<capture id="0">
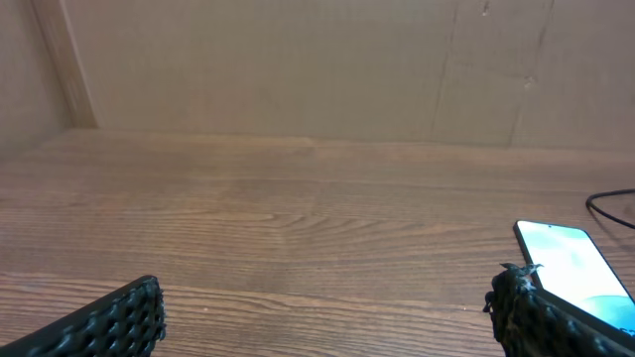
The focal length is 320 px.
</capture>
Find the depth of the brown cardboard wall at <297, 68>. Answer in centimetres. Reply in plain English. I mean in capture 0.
The camera sees the brown cardboard wall at <297, 68> at a depth of 56.9 cm.

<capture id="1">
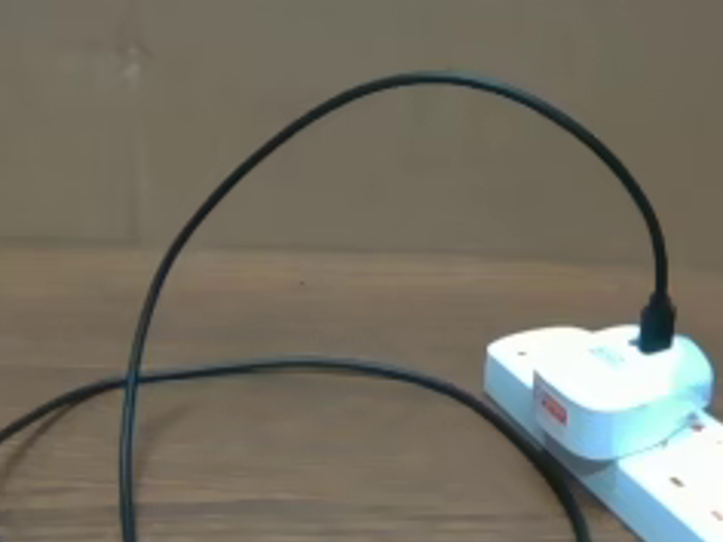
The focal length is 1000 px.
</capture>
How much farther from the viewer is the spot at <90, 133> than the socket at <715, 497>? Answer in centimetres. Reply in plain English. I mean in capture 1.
The additional distance from the camera to the spot at <90, 133>, beyond the socket at <715, 497>, is 25.0 cm.

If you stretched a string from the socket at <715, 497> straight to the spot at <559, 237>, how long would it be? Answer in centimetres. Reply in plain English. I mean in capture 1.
In the real scene, the socket at <715, 497> and the spot at <559, 237> are separated by 27.8 cm, point to point.

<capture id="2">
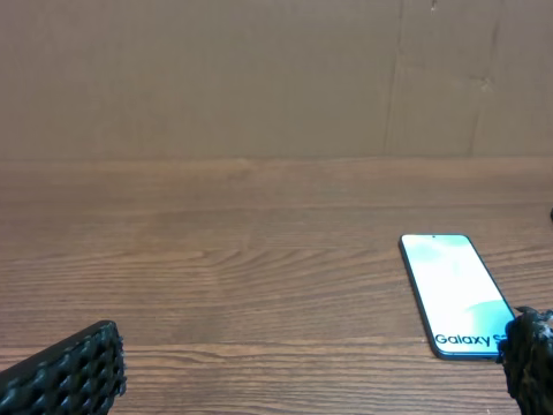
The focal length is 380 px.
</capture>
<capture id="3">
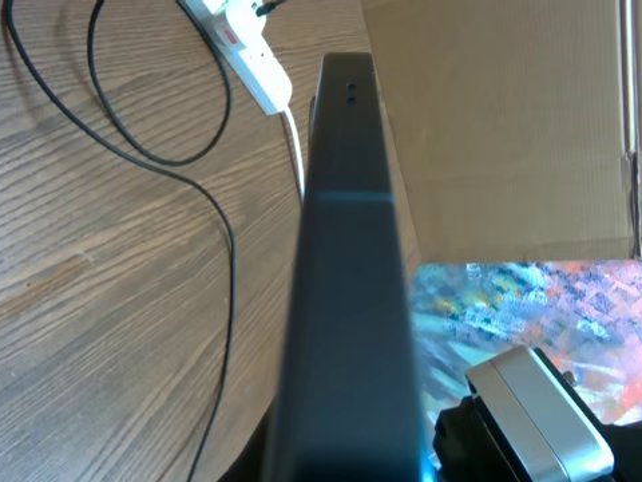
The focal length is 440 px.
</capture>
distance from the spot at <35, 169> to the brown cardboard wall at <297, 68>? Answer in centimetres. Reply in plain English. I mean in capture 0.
Taking depth into account, the spot at <35, 169> and the brown cardboard wall at <297, 68> are 45.3 cm apart.

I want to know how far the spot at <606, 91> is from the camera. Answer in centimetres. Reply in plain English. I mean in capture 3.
The depth of the spot at <606, 91> is 78.6 cm.

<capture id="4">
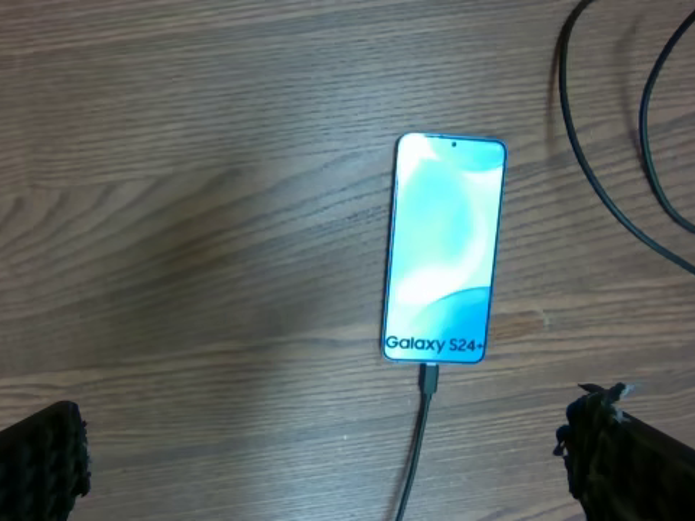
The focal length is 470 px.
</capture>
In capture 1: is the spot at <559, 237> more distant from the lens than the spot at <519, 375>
yes

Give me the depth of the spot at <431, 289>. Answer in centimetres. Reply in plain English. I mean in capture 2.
The spot at <431, 289> has a depth from the camera of 32.9 cm.

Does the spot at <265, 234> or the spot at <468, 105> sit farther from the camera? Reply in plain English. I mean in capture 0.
Of the spot at <265, 234> and the spot at <468, 105>, the more remote from the camera is the spot at <468, 105>.

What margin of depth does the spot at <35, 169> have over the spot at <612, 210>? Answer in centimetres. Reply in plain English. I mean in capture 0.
The spot at <35, 169> is farther from the camera than the spot at <612, 210> by 8.4 cm.

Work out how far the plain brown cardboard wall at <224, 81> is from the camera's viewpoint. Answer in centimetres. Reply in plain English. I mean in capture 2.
The z-distance from the camera to the plain brown cardboard wall at <224, 81> is 57.0 cm.

